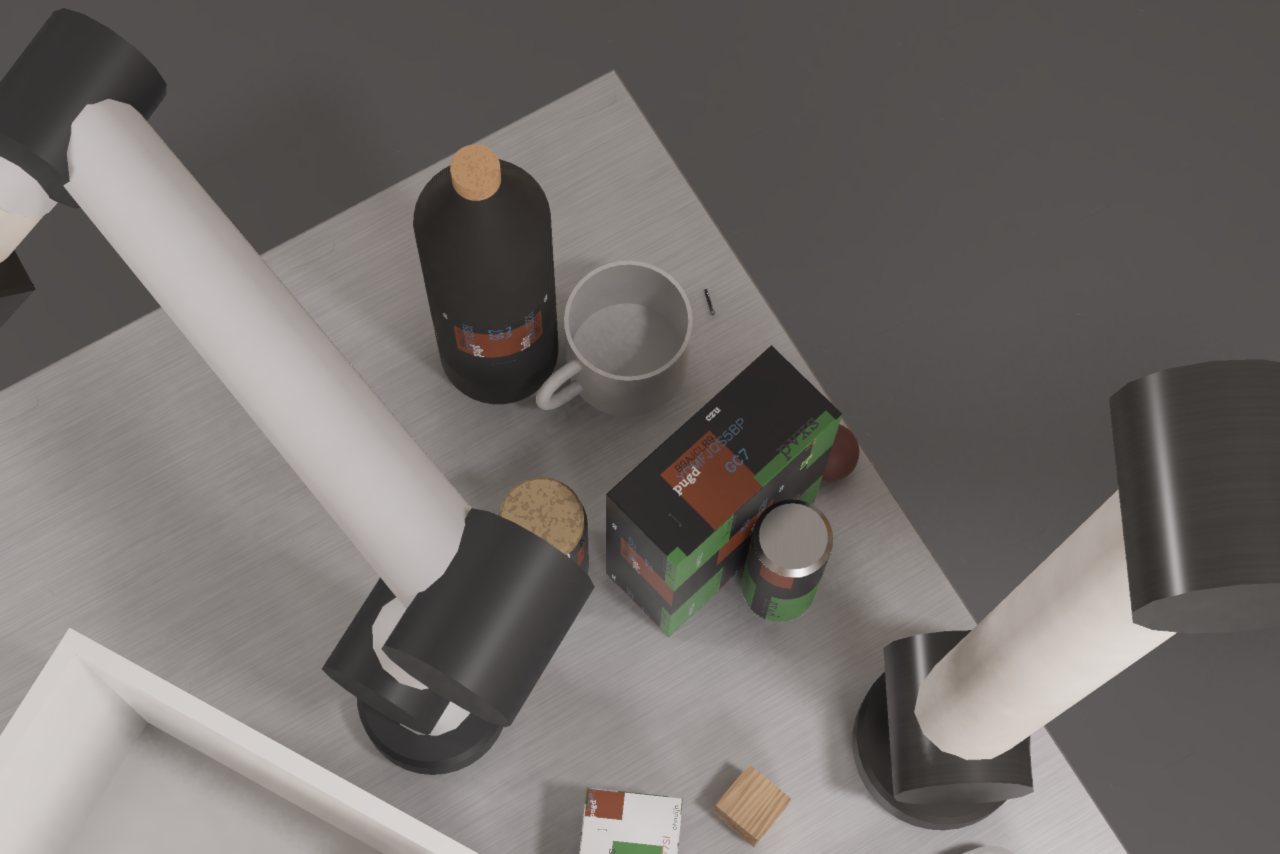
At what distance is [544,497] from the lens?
1437 millimetres

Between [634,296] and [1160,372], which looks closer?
[1160,372]

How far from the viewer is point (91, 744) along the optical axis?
1419 mm

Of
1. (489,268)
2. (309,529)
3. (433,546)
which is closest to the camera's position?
(433,546)

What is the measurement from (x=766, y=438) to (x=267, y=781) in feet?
1.317

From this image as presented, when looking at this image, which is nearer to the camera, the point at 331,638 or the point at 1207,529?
the point at 1207,529

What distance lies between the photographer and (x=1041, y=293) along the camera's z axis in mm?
2514

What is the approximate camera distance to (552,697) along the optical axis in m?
1.525

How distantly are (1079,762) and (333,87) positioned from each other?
1159 millimetres

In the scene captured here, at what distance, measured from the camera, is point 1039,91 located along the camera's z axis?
259.6 cm

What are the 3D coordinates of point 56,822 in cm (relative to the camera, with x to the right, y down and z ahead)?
(-38.3, 26.0, 142.9)

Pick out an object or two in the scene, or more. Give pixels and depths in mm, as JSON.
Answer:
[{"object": "box", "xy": [716, 488], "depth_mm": 1368}, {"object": "cube", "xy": [751, 805], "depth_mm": 1466}]

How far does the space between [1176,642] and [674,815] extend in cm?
111.0

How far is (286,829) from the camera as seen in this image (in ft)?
4.888

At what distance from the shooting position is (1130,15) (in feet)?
8.631

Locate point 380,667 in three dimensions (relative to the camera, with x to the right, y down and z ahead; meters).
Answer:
(-0.155, 0.144, 1.300)

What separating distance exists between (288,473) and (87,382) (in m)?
0.166

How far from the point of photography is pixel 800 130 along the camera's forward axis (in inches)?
101.39
